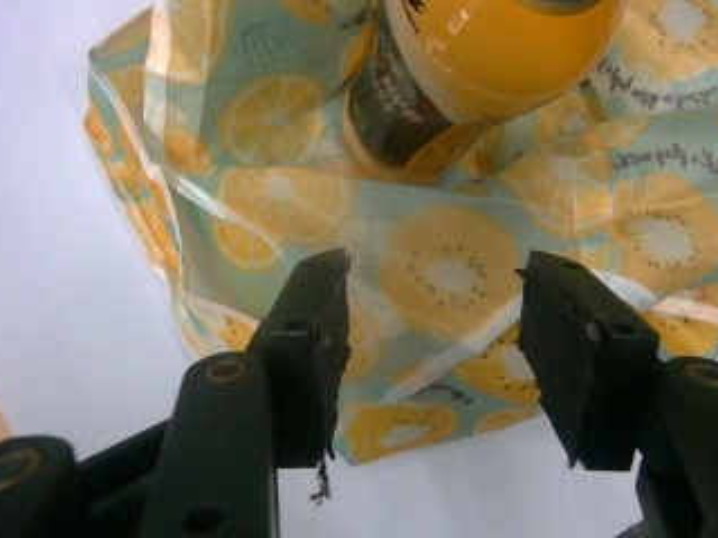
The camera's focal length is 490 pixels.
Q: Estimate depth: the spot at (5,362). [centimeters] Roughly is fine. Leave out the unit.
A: 21
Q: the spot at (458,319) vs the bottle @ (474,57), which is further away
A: spot at (458,319)
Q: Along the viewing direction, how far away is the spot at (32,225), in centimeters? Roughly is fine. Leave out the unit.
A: 21
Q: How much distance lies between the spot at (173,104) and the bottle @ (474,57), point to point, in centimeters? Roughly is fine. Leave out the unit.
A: 12
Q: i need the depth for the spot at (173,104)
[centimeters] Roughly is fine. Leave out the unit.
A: 18
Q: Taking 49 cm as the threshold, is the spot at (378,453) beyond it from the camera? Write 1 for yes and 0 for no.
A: 0
